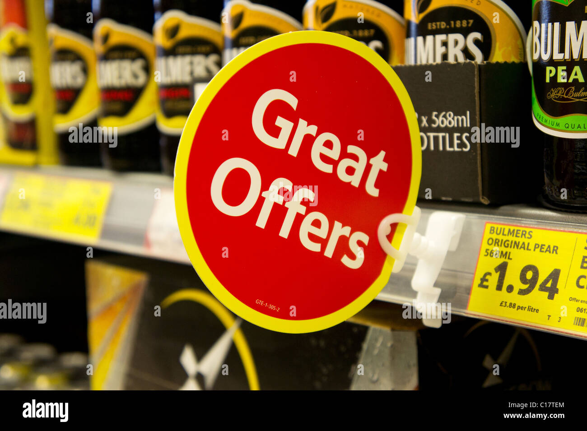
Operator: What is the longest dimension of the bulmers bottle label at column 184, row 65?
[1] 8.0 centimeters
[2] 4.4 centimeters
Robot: 1
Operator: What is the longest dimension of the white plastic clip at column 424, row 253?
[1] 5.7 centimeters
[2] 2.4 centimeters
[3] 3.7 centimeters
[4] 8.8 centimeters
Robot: 1
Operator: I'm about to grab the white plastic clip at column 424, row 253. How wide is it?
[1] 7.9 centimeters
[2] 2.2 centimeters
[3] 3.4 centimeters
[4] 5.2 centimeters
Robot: 3
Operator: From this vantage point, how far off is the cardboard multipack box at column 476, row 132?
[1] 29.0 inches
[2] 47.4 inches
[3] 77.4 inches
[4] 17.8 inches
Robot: 4
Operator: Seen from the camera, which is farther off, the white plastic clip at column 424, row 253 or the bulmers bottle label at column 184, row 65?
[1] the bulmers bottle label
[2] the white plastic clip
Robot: 1
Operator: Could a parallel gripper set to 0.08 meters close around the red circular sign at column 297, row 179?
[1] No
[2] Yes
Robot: 1
